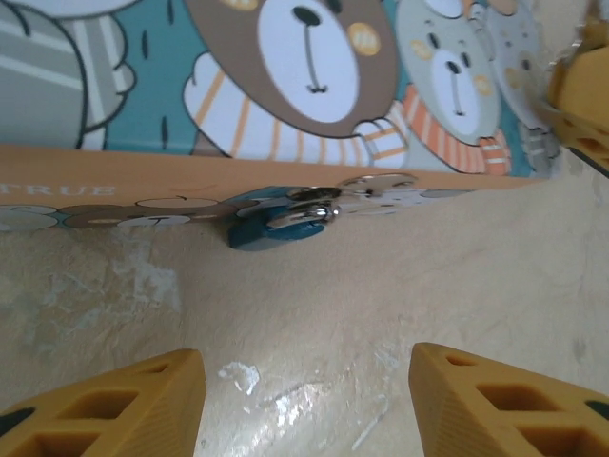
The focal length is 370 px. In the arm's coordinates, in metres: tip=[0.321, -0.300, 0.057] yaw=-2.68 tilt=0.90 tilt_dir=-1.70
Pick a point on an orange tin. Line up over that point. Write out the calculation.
Orange tin: pixel (285, 76)
Spot straight below the gripper: (234, 351)
Error right in the image ≈ -0.028 m (as if seen from straight overhead; perspective puts the point's pixel right of the landing spot)
Error up in the image ≈ 0.052 m
Image right, in the arm's axes = (cos(yaw), sin(yaw)) = (cos(-2.68), sin(-2.68)) = (-0.895, -0.445)
Image up, in the arm's axes = (-sin(yaw), cos(yaw)) = (0.445, -0.895)
Move = error right · image right + error up · image up = -0.028 · (-0.895, -0.445) + 0.052 · (0.445, -0.895) = (0.048, -0.034) m
Target = tip + move = (0.321, -0.300) + (0.048, -0.034) = (0.369, -0.334) m
Length of the move = √(0.048² + (-0.034)²) = 0.059 m
Lined up before the move (within 0.02 m)? 0.059 ≥ 0.02, so no
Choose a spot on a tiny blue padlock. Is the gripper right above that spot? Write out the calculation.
Tiny blue padlock: pixel (276, 227)
Spot straight below the gripper: (234, 351)
Error right in the image ≈ -0.002 m
Error up in the image ≈ 0.038 m
Image right, in the arm's axes = (cos(yaw), sin(yaw)) = (cos(-2.68), sin(-2.68)) = (-0.895, -0.445)
Image up, in the arm's axes = (-sin(yaw), cos(yaw)) = (0.445, -0.895)
Move = error right · image right + error up · image up = -0.002 · (-0.895, -0.445) + 0.038 · (0.445, -0.895) = (0.019, -0.033) m
Target = tip + move = (0.321, -0.300) + (0.019, -0.033) = (0.340, -0.333) m
Length of the move = √(0.019² + (-0.033)²) = 0.038 m
Lined up (within 0.02 m)? 0.038 ≥ 0.02, so no
